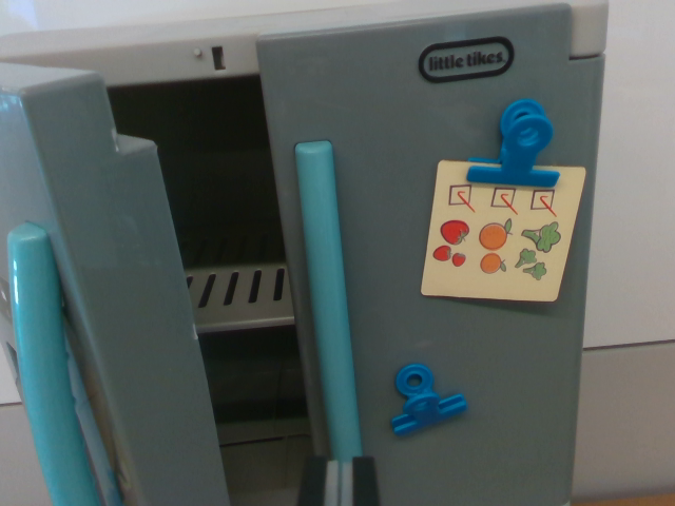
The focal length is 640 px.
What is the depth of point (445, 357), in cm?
38.9
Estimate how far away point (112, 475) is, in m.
0.295
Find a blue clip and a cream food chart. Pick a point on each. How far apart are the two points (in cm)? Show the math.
Blue clip: at (524, 142), depth: about 33.0 cm
Cream food chart: at (501, 230), depth: about 35.2 cm
Offset across the image: about 4.4 cm
Depth offset = 35.2 - 33.0 = 2.2 cm
Straight-line distance = sqrt(offset across the image^2 + depth offset^2) = sqrt(4.4^2 + 2.2^2) = 4.9 cm
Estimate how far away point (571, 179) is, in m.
0.342
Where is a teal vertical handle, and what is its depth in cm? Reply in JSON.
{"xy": [325, 295], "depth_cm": 34.7}
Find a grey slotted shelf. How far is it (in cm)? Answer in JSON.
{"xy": [240, 295], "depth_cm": 49.4}
